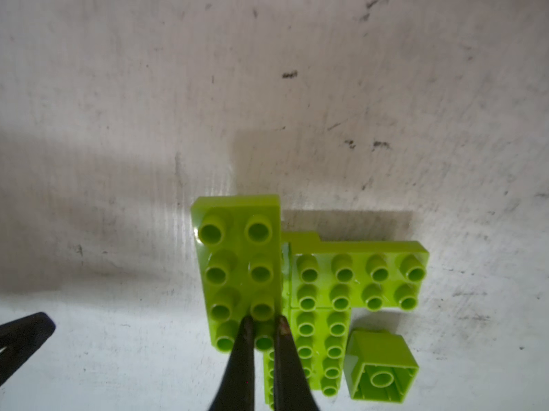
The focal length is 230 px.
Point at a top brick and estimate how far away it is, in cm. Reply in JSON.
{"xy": [240, 271], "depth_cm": 9.5}
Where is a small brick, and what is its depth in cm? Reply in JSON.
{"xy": [381, 369], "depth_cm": 13.4}
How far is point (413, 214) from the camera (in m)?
0.13
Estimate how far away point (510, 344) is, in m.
0.16
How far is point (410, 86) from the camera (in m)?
0.10
